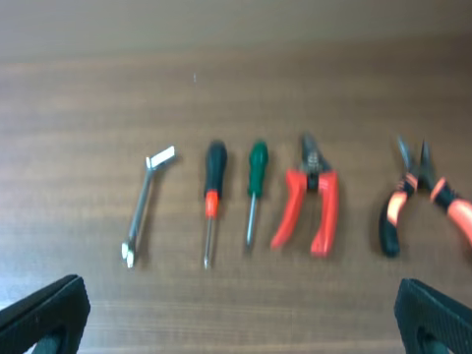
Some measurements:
> If a tool sweeps the red pliers at (314,177) rightward in the camera image, does the red pliers at (314,177) get closer to the black-and-red screwdriver at (217,152)?
No.
> Would it be wrong to deny that the small metal wrench at (156,162) is to the left of the green screwdriver at (259,156), from the camera's perspective?
Yes.
> Seen from the wrist camera, if the small metal wrench at (156,162) were carried over to a box held by the gripper, which way would the small metal wrench at (156,162) move, right or left?
Right.
